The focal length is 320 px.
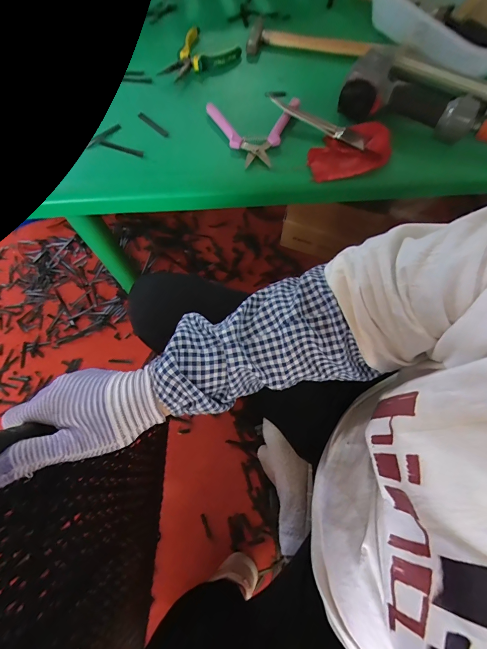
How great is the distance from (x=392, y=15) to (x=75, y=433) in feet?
2.434

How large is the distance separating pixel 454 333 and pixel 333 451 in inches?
7.87

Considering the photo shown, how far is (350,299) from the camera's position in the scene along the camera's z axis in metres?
0.271

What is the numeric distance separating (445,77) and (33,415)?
2.334 ft

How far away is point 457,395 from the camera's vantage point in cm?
19.9

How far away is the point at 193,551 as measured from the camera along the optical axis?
2.300ft

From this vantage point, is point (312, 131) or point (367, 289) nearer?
point (367, 289)

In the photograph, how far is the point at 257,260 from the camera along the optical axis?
0.937 m

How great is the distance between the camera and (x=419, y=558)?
21.8 cm

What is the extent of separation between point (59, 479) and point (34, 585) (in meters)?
0.087

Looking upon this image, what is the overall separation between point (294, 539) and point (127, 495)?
10.35 inches

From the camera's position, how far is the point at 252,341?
28.9 cm

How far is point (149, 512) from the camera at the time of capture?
23.05 inches

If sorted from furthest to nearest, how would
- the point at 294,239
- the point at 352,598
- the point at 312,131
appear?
the point at 294,239 → the point at 312,131 → the point at 352,598

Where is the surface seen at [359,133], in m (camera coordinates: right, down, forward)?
(0.176, -0.290, 0.482)

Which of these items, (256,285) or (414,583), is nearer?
(414,583)

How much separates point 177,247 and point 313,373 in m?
0.760

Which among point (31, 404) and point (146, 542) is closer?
point (31, 404)

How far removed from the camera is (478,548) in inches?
6.76

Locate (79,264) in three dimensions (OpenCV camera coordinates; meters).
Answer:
(-0.489, -0.178, 0.947)

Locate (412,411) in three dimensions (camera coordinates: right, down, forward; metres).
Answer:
(0.119, 0.062, 0.224)

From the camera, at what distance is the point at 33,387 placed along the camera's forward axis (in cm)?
82.6

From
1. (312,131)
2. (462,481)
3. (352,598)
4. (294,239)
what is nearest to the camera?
(462,481)
